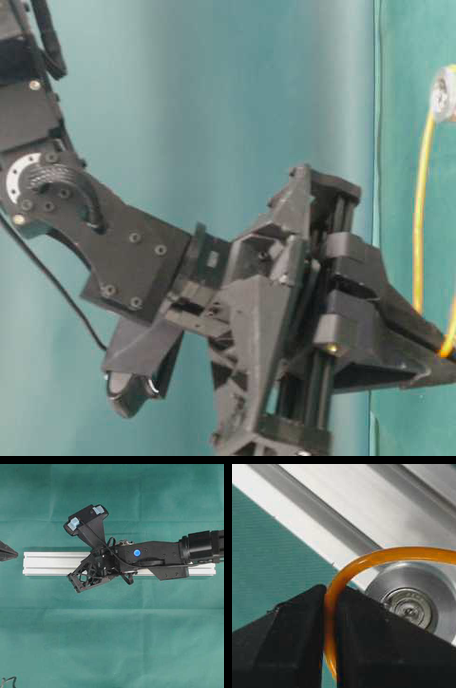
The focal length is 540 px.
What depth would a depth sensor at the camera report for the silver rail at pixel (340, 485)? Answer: 8.2 inches
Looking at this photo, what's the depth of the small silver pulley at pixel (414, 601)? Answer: 6.8 inches
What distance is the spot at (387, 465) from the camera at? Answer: 8.1 inches
